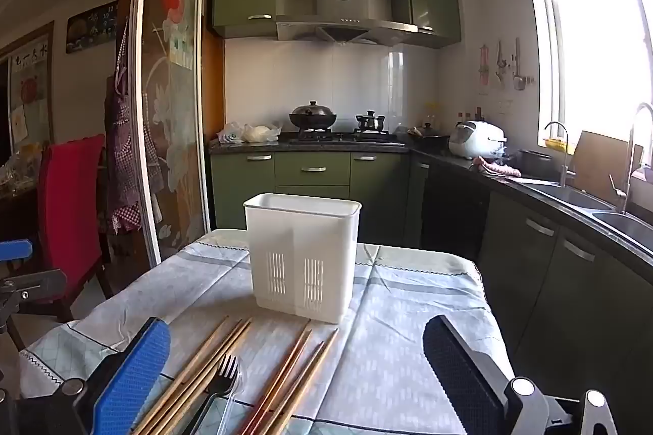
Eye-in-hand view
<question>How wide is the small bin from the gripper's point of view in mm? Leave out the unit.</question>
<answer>138</answer>
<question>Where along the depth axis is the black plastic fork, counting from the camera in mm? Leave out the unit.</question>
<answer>308</answer>
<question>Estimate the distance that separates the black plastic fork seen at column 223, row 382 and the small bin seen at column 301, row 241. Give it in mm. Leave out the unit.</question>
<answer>189</answer>
